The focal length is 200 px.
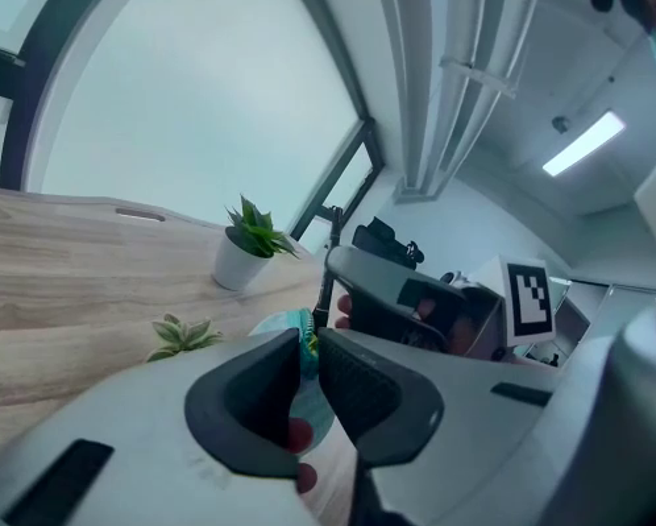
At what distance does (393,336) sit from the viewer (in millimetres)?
158

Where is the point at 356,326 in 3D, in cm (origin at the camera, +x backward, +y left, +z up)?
(-17.2, -2.5, -5.5)

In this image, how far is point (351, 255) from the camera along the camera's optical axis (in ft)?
0.51

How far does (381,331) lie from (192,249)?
16.16 inches

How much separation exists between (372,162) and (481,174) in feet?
6.87

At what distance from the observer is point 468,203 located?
2.72m

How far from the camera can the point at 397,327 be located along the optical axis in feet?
0.51

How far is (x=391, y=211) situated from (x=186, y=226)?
3.11 meters

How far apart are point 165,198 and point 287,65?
836mm

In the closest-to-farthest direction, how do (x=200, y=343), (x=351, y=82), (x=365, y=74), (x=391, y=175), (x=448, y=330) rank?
(x=448, y=330) → (x=200, y=343) → (x=365, y=74) → (x=351, y=82) → (x=391, y=175)

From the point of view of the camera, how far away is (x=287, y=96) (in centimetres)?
77.2

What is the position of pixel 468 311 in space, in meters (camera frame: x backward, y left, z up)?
(-0.128, -0.099, -0.036)

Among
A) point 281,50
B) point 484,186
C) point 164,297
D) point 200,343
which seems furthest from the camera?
point 484,186

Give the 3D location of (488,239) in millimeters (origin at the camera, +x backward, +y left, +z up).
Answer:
(-2658, -2461, 287)

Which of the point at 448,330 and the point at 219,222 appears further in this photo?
the point at 219,222

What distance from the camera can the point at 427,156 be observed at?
1.85 metres

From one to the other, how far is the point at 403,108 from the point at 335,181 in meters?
0.76

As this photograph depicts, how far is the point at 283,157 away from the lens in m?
1.05

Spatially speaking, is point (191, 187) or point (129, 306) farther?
point (191, 187)

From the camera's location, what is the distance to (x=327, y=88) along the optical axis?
0.92 meters

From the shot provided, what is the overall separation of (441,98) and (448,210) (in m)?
2.20

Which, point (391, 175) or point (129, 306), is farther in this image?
point (391, 175)

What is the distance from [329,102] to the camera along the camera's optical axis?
101.3 centimetres
